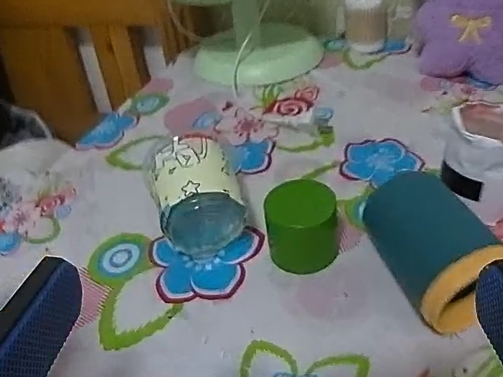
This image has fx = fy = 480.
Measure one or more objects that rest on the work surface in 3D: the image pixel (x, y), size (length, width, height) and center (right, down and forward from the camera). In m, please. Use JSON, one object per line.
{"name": "green cylinder", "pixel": [301, 216], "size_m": [0.048, 0.046, 0.046], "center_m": [0.034, 0.030, 0.330]}

